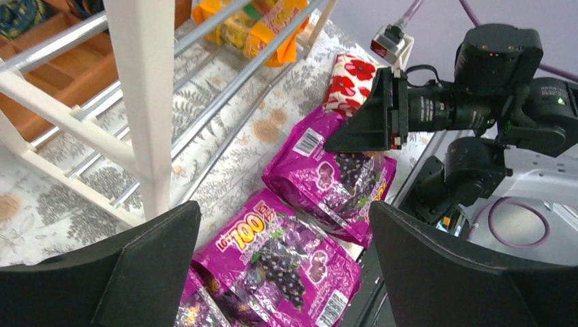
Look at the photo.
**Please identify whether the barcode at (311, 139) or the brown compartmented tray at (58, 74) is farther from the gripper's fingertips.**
brown compartmented tray

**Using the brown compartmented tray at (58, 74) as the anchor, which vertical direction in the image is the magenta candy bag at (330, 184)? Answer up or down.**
down

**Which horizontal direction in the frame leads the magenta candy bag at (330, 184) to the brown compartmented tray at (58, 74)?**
left

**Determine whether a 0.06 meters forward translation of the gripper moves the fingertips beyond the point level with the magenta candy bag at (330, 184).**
no

